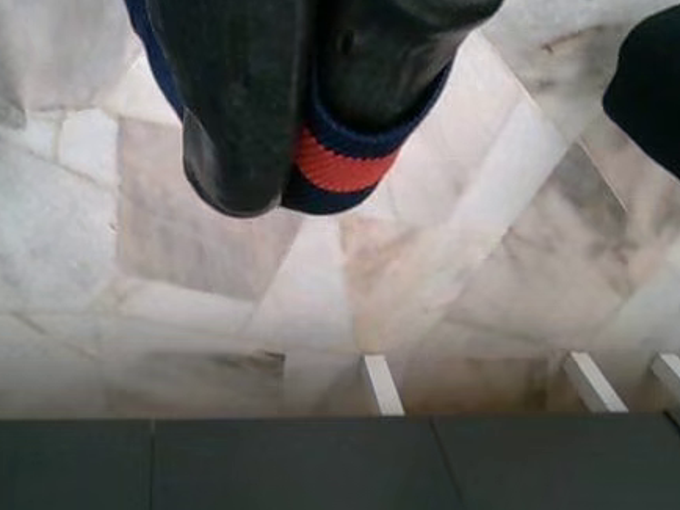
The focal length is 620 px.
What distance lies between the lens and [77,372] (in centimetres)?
100.9

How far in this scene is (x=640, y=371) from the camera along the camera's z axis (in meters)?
1.276

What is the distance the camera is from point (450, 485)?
816 mm

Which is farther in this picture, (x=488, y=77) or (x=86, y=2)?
(x=488, y=77)

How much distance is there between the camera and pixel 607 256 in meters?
1.086

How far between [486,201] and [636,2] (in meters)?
0.321

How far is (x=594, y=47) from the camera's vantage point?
2.813 ft

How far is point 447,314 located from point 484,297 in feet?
0.226

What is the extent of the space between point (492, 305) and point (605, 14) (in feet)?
1.594

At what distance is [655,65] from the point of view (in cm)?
72.5

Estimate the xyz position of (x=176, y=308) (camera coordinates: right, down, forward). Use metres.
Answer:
(-0.259, 0.084, 0.974)

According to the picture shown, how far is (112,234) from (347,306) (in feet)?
1.301

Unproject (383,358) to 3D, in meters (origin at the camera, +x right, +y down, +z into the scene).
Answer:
(0.073, 0.181, 1.116)

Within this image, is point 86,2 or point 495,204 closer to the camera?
point 86,2

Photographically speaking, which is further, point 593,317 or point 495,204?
point 593,317

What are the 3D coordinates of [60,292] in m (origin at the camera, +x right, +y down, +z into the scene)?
(-0.421, 0.057, 0.909)

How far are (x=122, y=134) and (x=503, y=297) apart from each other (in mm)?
676

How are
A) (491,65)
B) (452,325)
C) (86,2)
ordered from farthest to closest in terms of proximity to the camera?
(452,325)
(491,65)
(86,2)

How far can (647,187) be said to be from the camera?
1015 mm

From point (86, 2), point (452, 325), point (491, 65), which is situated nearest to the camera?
point (86, 2)

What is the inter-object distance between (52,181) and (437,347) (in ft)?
2.307

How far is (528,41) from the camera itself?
2.733ft

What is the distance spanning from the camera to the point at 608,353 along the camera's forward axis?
4.054ft
